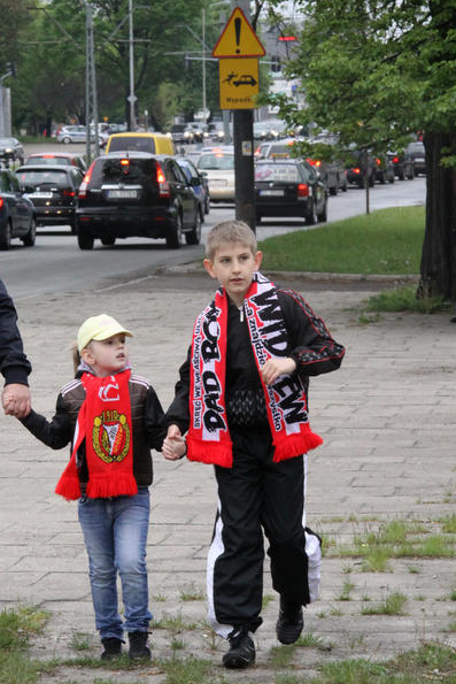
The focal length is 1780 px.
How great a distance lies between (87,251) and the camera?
3461cm

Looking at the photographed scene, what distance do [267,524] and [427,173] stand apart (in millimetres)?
14874

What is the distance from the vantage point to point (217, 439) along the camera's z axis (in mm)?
6172

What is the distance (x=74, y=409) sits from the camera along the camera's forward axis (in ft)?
21.0

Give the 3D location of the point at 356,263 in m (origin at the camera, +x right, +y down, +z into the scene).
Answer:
(1.96, -1.19, 27.12)

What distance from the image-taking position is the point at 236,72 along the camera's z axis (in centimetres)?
1941

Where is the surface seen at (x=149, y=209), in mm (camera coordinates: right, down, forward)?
(-1492, -2524, 33904)

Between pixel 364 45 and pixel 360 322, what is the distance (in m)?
3.15

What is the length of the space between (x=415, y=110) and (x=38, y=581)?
32.2ft

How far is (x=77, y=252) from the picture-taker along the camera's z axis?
3436cm

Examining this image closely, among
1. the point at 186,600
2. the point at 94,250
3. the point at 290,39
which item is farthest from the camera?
the point at 94,250

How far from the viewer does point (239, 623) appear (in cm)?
623

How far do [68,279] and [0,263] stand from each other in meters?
4.53

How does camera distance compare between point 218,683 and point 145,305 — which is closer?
point 218,683

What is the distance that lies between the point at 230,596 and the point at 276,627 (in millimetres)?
587

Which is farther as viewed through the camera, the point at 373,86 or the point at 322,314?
the point at 322,314

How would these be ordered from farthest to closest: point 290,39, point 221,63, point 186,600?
point 290,39 > point 221,63 > point 186,600

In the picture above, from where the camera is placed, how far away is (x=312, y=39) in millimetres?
20133

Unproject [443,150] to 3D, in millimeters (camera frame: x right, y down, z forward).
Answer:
(2283, -2029, 18810)

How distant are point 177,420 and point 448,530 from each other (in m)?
2.70

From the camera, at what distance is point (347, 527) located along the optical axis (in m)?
8.73

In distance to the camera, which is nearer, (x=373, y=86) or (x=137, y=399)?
(x=137, y=399)

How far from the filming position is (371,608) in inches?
276
